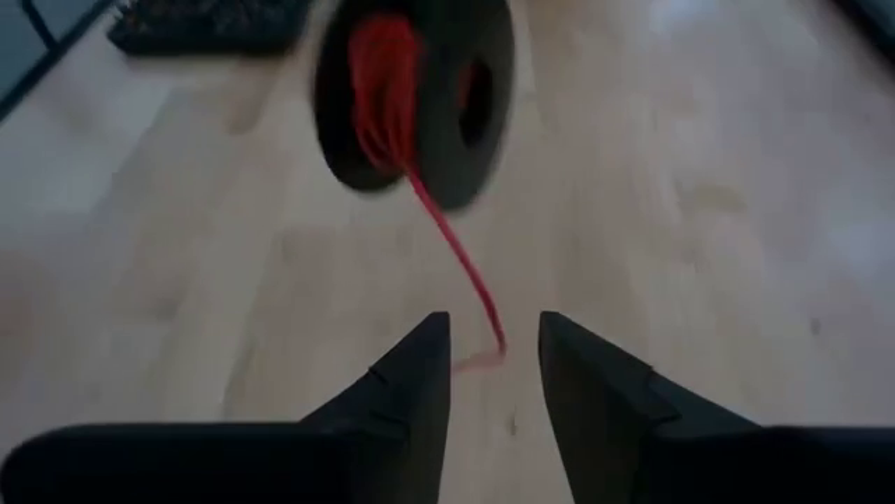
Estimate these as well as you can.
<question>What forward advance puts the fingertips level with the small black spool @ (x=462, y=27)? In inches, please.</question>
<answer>1.4 in along the approach axis.</answer>
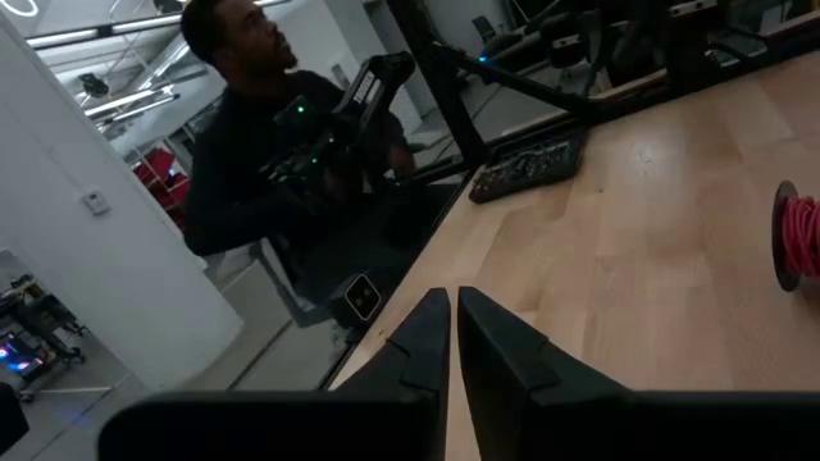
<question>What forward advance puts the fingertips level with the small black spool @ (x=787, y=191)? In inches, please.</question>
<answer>6.0 in along the approach axis.</answer>
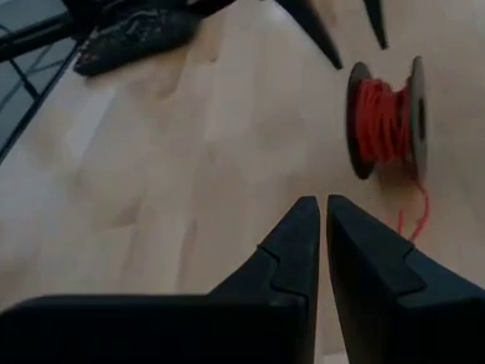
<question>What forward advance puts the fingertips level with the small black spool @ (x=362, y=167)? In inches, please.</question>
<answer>4.3 in along the approach axis.</answer>
